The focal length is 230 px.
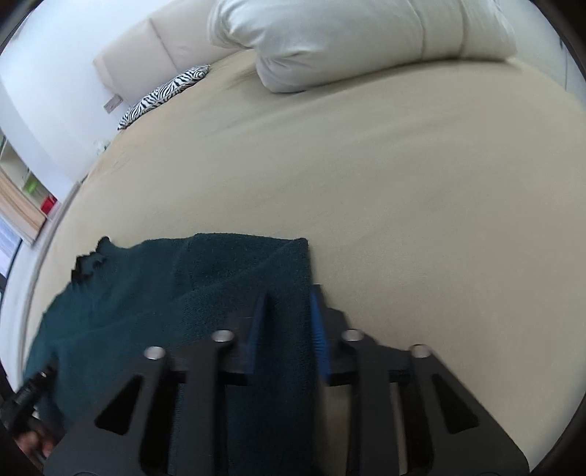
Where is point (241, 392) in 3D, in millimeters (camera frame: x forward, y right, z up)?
(107, -25, -87)

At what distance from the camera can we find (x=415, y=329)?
0.343 feet

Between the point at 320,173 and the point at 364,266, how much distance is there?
9.4 centimetres

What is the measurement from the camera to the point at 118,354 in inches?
5.77

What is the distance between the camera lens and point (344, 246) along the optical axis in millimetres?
148

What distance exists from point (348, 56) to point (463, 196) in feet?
0.735

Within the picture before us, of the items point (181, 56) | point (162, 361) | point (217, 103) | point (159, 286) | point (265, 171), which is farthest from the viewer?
point (181, 56)

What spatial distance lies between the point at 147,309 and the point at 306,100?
12.59 inches

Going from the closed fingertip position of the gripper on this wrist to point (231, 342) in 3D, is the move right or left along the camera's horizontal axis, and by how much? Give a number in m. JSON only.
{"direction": "left", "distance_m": 0.021}

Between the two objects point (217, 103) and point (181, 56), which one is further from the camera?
point (181, 56)

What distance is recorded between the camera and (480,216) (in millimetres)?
120

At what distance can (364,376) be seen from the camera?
5.9 centimetres

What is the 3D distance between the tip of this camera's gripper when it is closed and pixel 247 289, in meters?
0.032

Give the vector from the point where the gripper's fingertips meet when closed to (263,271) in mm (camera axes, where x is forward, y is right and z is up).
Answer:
(20, -16, 15)

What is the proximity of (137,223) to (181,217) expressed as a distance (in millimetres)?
94

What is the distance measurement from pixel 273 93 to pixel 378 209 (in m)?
0.317

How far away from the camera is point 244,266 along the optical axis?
0.160 m

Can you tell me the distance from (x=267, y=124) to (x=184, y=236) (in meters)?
0.180

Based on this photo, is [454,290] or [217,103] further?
[217,103]

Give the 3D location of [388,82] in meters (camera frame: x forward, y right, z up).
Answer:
(0.243, 0.143, 0.221)

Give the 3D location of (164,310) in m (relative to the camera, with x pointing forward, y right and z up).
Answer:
(0.158, -0.097, -0.057)

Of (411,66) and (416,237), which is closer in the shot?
(416,237)

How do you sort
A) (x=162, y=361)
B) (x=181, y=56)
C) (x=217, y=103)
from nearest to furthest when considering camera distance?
(x=162, y=361)
(x=217, y=103)
(x=181, y=56)

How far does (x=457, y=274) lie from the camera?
0.110 m

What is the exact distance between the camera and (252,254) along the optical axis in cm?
16.3

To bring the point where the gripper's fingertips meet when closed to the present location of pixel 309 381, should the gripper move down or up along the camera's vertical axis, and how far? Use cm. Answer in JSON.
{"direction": "down", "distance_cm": 3.8}

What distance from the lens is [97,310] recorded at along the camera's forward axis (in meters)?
0.187
